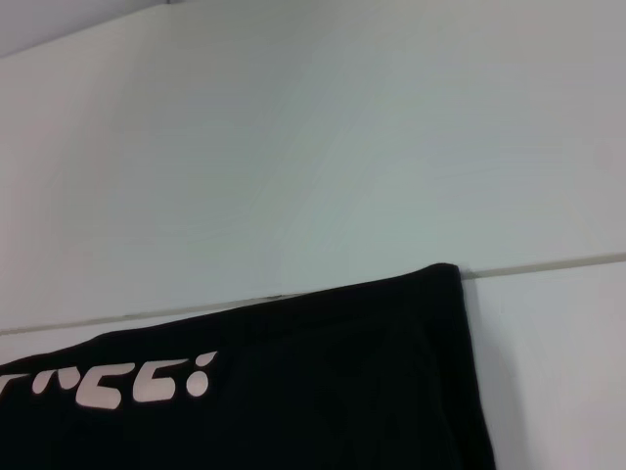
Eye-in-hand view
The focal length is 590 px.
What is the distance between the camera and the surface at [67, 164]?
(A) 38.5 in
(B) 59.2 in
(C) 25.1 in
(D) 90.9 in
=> C
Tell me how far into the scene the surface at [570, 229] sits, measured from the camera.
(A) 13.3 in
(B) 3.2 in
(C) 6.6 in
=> A
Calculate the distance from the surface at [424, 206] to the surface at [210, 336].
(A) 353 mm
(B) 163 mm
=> B
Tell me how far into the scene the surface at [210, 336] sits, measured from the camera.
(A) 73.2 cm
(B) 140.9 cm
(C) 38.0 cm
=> C
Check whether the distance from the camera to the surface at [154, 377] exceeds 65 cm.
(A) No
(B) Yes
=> A
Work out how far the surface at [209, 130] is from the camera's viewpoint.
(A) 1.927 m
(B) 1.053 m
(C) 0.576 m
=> C
